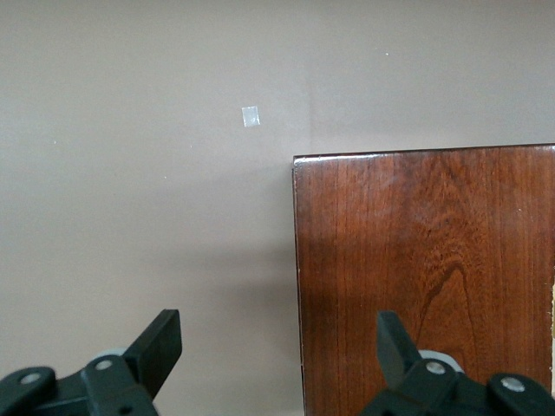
the spot at pixel (227, 46) compared to the spot at pixel (381, 331), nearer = the spot at pixel (381, 331)
the spot at pixel (94, 242) depth = 54.5 centimetres
the spot at pixel (233, 156) distance from the spot at pixel (294, 122) = 10.8 centimetres
depth of the spot at pixel (294, 122) = 52.2 centimetres
the spot at pixel (311, 239) distance to camera = 33.0 centimetres
camera range to the spot at pixel (233, 156) = 52.8 centimetres
